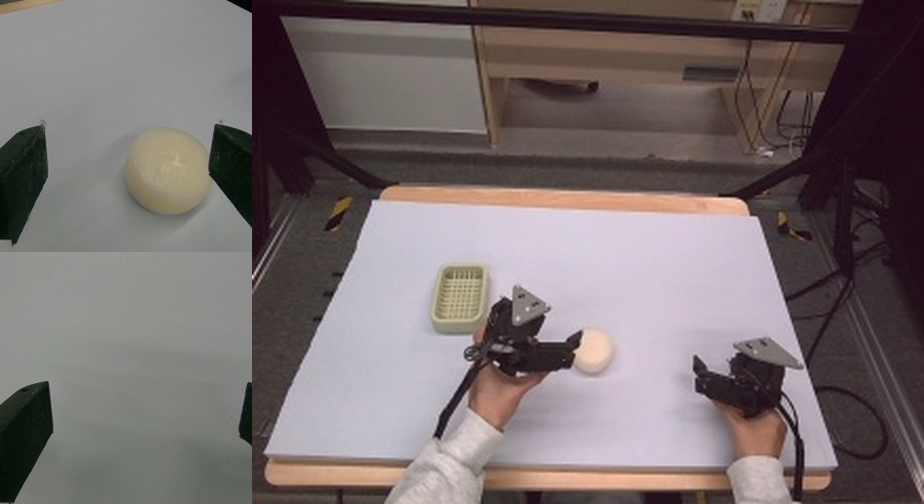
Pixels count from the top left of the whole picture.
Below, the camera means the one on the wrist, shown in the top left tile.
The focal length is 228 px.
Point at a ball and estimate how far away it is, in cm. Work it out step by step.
Pixel: (168, 170)
Edges: (167, 127), (167, 214)
Size in the image = 214 - 127 = 87 px
Actual size ≈ 6.5 cm
Depth = focal length · actual size / size in the image = 228 · 6.5 / 87 = 17.0 cm
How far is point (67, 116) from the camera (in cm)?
22.9
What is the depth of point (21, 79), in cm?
25.8
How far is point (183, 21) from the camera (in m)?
0.361
